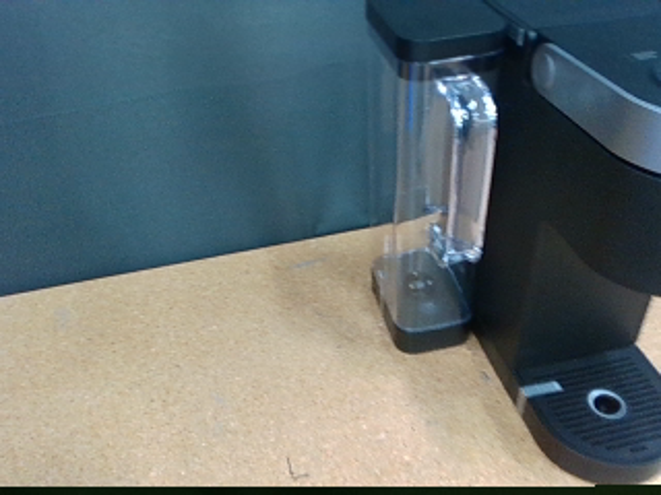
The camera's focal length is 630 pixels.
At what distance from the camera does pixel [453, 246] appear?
48.1 cm
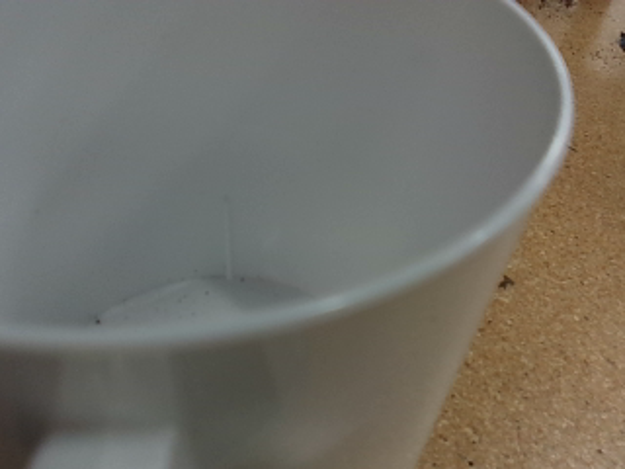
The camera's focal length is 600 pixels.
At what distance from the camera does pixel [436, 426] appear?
18.9 cm
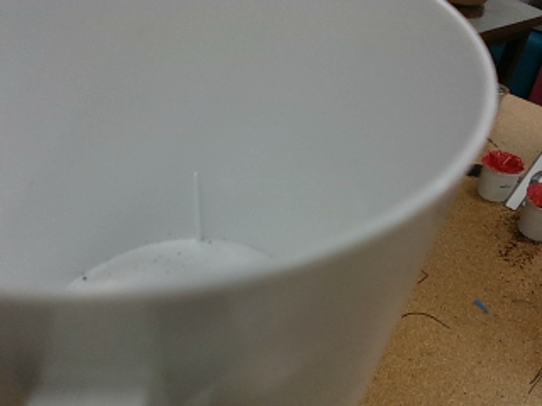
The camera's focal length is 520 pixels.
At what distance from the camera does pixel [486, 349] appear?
43.5 cm
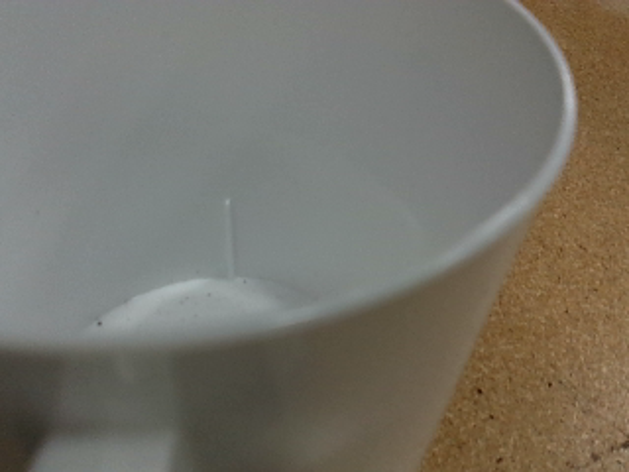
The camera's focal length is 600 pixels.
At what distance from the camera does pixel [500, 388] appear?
22.3 cm
